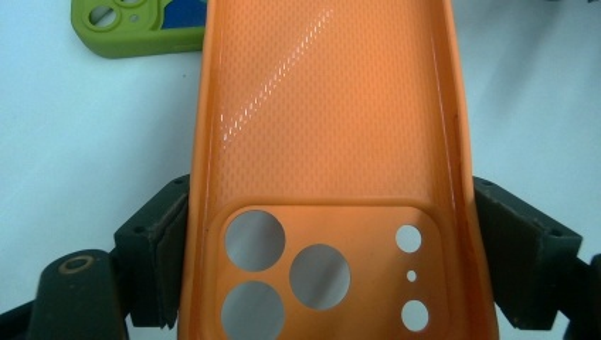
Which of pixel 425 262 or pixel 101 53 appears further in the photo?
pixel 101 53

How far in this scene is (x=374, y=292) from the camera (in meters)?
0.076

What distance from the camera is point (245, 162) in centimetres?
8.2

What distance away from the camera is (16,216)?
0.136 meters

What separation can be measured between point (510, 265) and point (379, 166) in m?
0.037

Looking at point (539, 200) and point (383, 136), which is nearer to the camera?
point (383, 136)

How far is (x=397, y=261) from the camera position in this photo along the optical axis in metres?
0.078

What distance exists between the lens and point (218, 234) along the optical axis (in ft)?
0.257

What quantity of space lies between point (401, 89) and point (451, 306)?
0.193 ft

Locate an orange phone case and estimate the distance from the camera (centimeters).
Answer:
(326, 170), 8.2 centimeters

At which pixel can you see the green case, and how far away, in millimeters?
[135,24], 148 millimeters

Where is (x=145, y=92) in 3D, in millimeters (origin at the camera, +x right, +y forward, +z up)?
(-77, 153, 39)

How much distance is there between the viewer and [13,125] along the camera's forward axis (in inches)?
5.68

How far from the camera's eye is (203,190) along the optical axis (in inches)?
3.05

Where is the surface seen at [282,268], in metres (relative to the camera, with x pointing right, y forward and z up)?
(-0.004, 0.076, -0.024)

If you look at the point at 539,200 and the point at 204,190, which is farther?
the point at 539,200

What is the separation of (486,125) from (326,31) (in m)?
0.118

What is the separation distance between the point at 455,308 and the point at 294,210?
0.046 metres

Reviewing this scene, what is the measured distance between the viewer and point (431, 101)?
8.7 centimetres
